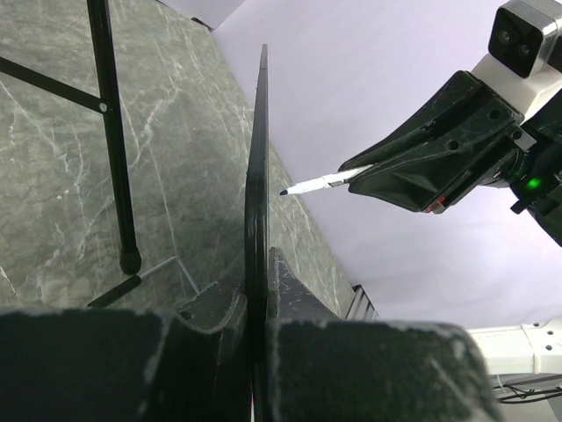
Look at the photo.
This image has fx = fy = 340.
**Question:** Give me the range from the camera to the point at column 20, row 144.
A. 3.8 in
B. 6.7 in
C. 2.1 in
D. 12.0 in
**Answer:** D.

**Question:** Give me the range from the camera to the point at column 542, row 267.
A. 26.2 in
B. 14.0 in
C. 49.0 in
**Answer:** A.

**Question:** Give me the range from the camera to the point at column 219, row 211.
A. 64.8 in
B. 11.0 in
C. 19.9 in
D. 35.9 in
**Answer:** C.

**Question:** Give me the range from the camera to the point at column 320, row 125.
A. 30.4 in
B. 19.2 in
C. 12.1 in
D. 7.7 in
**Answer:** A.

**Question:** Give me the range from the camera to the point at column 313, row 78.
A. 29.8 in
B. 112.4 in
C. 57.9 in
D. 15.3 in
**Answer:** A.

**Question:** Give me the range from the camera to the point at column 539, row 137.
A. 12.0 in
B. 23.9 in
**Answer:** A.

